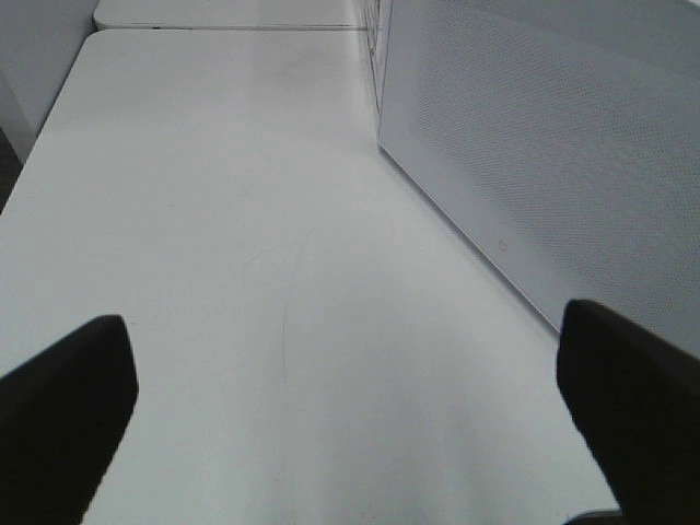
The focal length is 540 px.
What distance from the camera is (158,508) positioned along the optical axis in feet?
1.087

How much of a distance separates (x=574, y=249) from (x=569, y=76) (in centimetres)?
11.6

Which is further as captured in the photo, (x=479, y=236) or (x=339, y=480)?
(x=479, y=236)

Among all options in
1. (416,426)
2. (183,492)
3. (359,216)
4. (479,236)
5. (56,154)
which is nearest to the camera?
(183,492)

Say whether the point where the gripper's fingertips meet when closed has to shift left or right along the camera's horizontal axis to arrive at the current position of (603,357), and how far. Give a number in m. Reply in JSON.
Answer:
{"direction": "right", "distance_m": 0.050}

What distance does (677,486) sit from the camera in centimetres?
8.6

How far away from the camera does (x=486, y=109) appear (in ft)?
1.291

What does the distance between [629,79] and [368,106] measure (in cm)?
35.8

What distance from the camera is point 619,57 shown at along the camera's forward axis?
0.287 metres

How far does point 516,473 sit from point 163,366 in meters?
0.253

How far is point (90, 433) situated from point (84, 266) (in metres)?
0.394

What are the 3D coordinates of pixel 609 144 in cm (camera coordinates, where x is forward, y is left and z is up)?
(31.2, -15.0, 5.4)

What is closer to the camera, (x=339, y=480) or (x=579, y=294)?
(x=339, y=480)

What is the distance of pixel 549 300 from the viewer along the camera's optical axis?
415mm

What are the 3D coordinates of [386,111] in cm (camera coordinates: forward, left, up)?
(52.0, -3.7, 12.3)

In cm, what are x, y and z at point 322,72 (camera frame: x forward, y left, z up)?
(66.1, 3.2, 20.3)

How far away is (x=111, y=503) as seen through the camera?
332 mm

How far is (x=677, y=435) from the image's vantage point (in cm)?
8.6

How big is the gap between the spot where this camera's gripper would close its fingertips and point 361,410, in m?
0.268

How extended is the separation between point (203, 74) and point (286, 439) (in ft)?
1.516

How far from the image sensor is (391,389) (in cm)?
38.5

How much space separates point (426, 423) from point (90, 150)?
42.8 cm

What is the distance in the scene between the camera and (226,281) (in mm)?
447

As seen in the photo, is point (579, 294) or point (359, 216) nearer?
point (579, 294)

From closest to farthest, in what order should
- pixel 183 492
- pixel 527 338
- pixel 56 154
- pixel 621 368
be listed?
pixel 621 368
pixel 183 492
pixel 527 338
pixel 56 154

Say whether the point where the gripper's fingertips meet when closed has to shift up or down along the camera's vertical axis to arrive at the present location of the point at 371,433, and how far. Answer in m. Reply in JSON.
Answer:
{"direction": "down", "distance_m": 0.099}

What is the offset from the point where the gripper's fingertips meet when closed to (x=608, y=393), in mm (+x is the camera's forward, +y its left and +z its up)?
(-16, -50, 2)
